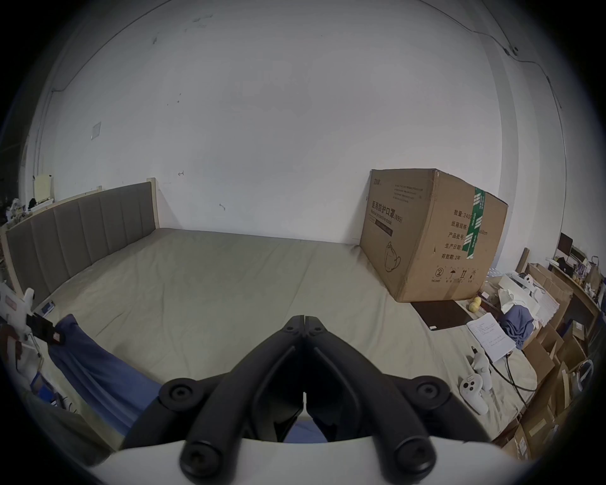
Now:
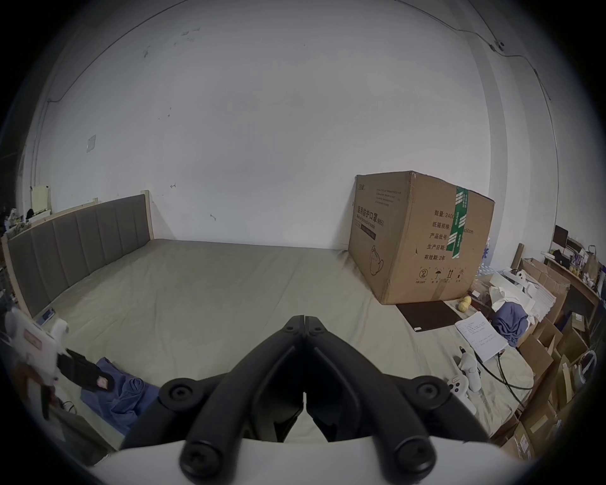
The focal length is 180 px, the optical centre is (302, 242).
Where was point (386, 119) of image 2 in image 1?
[403, 114]
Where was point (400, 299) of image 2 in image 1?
[415, 297]
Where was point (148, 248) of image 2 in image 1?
[153, 238]
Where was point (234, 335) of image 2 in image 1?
[250, 332]
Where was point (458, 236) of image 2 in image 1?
[473, 237]
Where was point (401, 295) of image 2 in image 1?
[416, 293]
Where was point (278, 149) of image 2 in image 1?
[292, 139]
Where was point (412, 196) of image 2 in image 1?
[435, 194]
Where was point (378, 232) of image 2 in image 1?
[395, 228]
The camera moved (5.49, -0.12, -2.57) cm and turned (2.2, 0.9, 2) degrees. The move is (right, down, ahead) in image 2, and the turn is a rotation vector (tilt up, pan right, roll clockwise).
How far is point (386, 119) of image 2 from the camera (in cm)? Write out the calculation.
Match in image 1: (403, 114)
Lens distortion: too large to triangulate
Depth by eye ≈ 92.3 cm
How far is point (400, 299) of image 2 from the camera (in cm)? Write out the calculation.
Match in image 1: (415, 297)
Lens distortion: too large to triangulate
Depth by eye ≈ 62.1 cm
